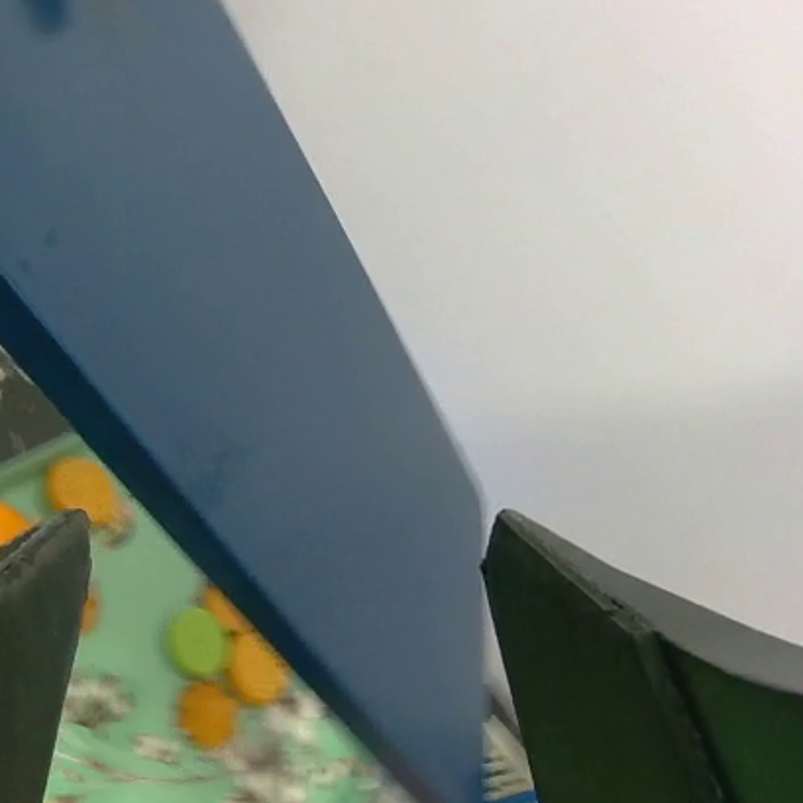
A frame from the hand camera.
Q: Relative to where the lid at (71, 132) is, is the orange cookie at (207, 709) closer to the lens or farther from it?
A) farther
B) closer
A: A)
Q: Would the orange cookie at (207, 709) have to shift to the right or to the left to be centred horizontally in the shot?
A) left
B) right
A: B)
Q: For grasp planning: is the width of the orange cookie at (207, 709) more than 2.6 centimeters?
A) Yes
B) No
A: A)
